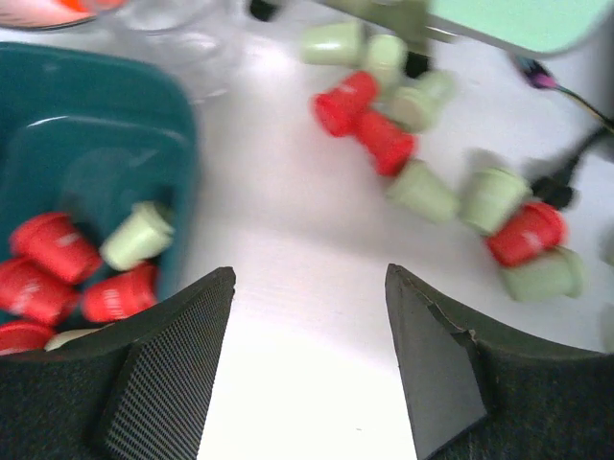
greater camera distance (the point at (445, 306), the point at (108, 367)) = The point at (445, 306).
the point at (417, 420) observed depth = 0.107 m.
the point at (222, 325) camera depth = 0.135 m.
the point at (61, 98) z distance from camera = 0.256 m.
